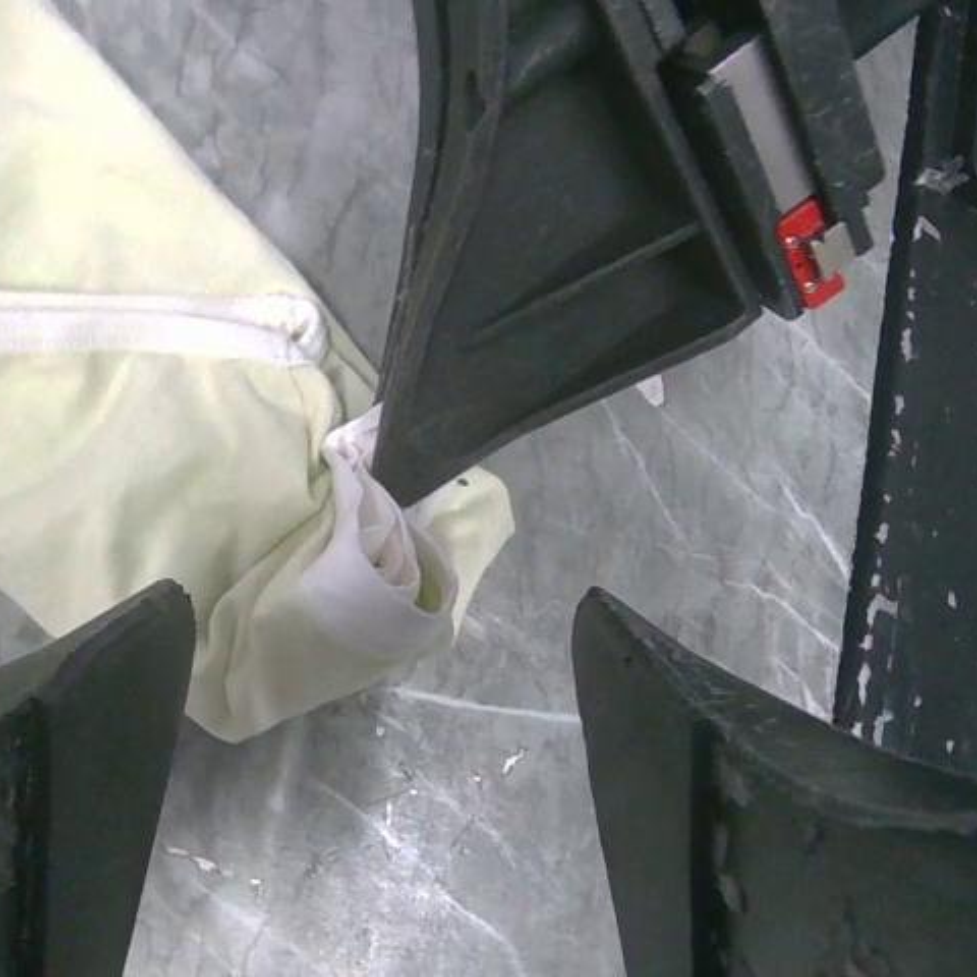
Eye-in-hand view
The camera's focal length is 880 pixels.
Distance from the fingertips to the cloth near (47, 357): 3.2 inches.
